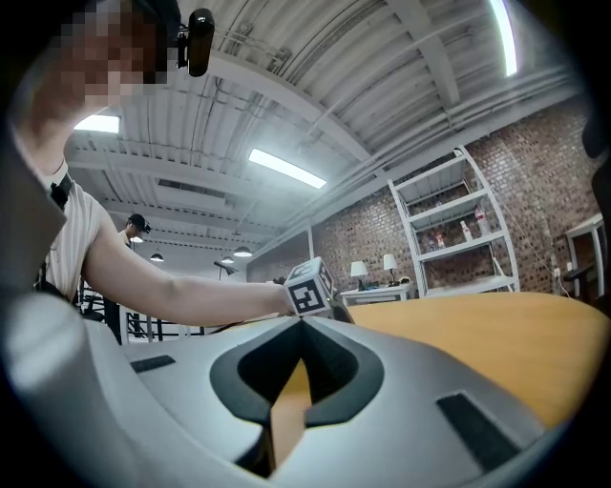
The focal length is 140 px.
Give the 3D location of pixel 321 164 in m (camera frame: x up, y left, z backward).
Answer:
(1.420, -0.272, -2.385)

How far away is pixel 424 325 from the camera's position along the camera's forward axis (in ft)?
0.924

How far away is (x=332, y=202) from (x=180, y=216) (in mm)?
3783

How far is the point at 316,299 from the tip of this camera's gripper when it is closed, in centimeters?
12.1

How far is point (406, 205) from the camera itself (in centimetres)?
181.7

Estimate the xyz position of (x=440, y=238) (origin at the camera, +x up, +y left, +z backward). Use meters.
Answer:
(0.050, -1.398, -1.178)

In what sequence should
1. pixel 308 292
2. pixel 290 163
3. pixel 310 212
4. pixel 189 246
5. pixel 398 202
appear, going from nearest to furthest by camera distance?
pixel 308 292
pixel 398 202
pixel 290 163
pixel 310 212
pixel 189 246

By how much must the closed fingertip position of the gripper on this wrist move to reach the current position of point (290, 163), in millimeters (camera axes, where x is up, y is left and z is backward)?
(1058, 185, -1558)

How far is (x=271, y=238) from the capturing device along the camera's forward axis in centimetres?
495.5

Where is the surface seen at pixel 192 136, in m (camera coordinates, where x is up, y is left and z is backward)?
(1.516, 1.609, -1.439)

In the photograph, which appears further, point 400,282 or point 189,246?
point 189,246

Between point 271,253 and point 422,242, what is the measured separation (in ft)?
13.813

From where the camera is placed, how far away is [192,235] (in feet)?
13.197

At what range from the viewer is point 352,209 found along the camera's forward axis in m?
2.659

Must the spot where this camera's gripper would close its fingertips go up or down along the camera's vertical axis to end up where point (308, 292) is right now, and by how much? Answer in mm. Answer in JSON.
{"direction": "down", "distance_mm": 25}

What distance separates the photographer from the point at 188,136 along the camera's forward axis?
1.417 meters

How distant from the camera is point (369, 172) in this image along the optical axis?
220.2cm

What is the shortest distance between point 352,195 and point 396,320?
2640 millimetres

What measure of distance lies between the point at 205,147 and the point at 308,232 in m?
2.582

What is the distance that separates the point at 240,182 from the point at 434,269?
3.405 meters

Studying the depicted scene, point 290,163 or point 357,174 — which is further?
point 357,174

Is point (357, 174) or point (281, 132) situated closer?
point (281, 132)

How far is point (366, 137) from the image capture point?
1859 mm

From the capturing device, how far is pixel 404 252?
187.9 centimetres

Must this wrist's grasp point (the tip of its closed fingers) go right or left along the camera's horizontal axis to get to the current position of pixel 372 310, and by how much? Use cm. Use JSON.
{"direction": "right", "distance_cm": 32.9}

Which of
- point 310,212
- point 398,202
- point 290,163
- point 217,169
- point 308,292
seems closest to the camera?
point 308,292

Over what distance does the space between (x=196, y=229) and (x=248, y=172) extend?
2886 mm
